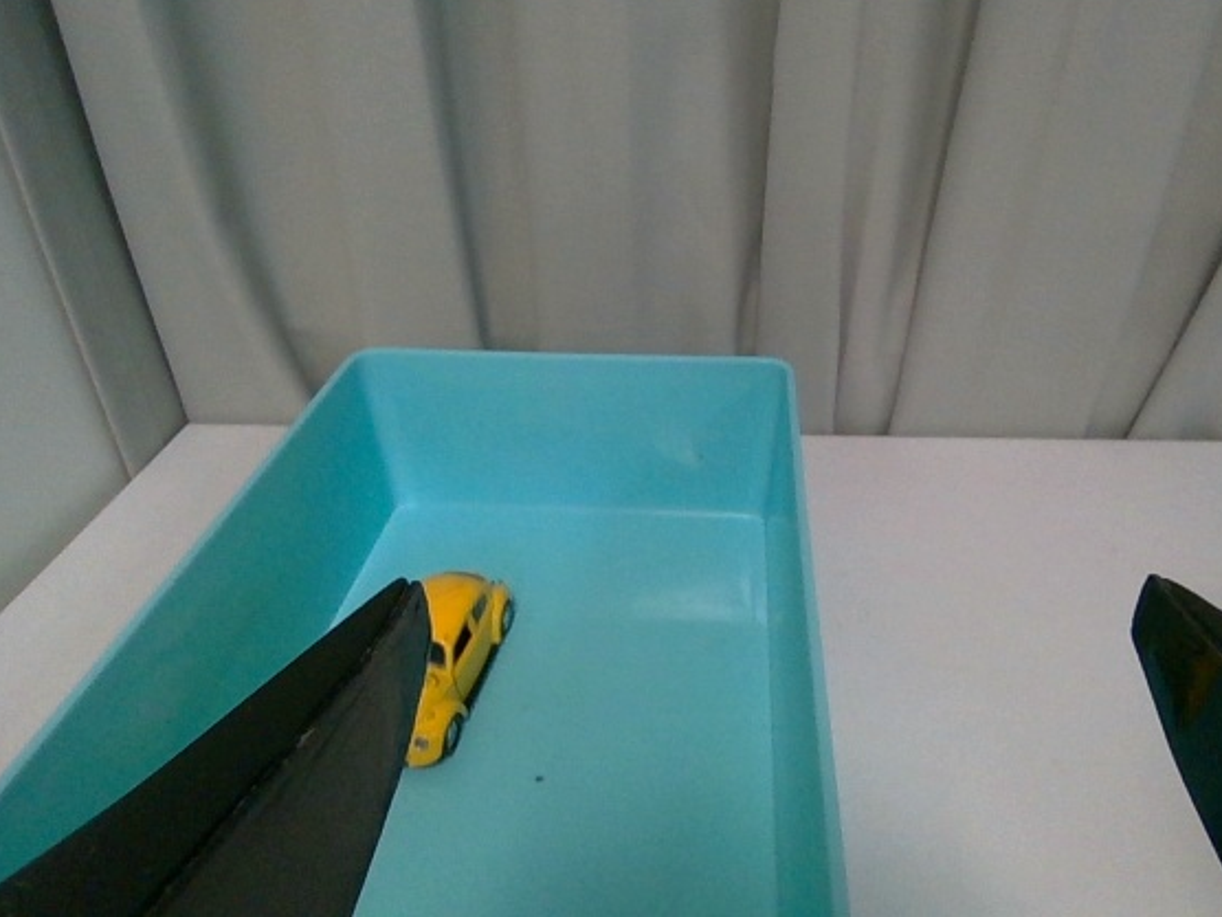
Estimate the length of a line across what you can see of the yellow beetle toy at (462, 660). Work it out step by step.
Actual span ≈ 7.3 cm
Edges: (454, 749), (470, 574)
Span in pixels = sqrt((470 - 454)^2 + (749 - 574)^2) = 176 px
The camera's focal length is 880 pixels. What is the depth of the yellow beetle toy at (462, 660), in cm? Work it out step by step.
Distance from the camera = focal length * actual span / span in pixels = 880 * 7.3 / 176 = 36.5 cm
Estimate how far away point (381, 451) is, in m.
0.479
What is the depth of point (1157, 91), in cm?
42.9
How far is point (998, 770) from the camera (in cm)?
37.3
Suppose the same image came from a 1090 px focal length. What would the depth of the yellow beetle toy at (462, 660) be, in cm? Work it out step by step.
Distance from the camera = focal length * actual span / span in pixels = 1090 * 7.3 / 176 = 45.2 cm
